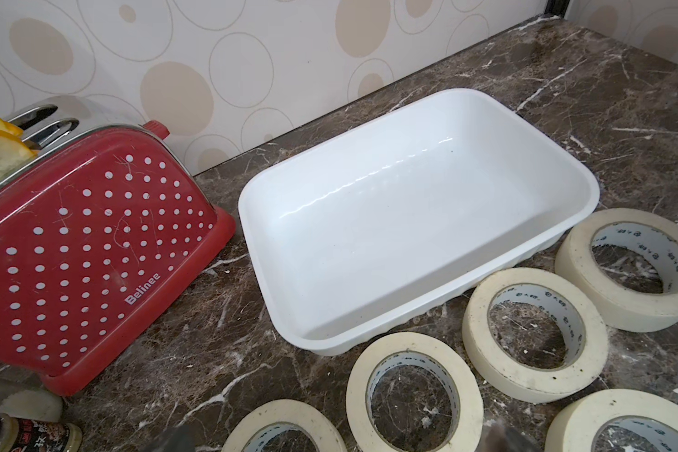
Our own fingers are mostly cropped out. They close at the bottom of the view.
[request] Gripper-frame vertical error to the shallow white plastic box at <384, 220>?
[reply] Down by 46 millimetres
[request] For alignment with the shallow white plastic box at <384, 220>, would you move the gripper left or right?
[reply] Right
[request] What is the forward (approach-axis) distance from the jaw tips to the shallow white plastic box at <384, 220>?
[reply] 332 millimetres
